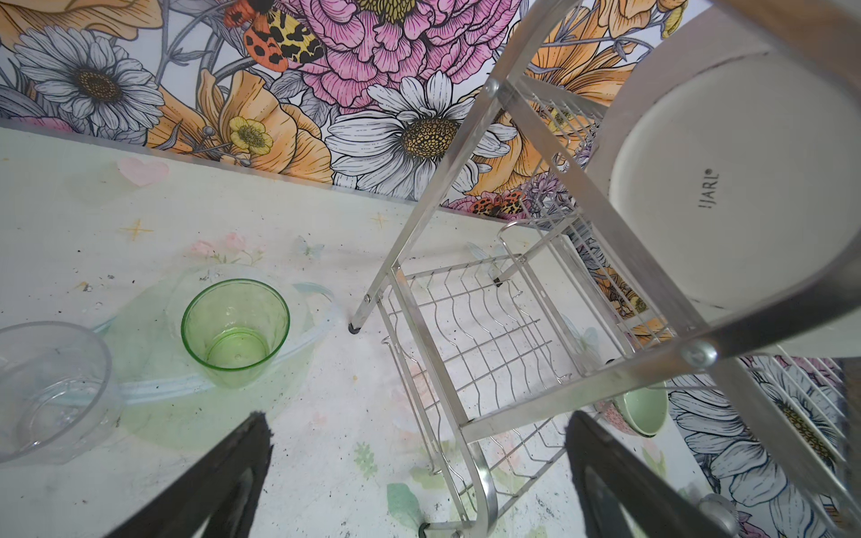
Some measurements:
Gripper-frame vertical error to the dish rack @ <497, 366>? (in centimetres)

27.3 cm down.

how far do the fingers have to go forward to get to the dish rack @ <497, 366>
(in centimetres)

29.7 cm.

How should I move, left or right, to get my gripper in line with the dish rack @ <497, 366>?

Right.

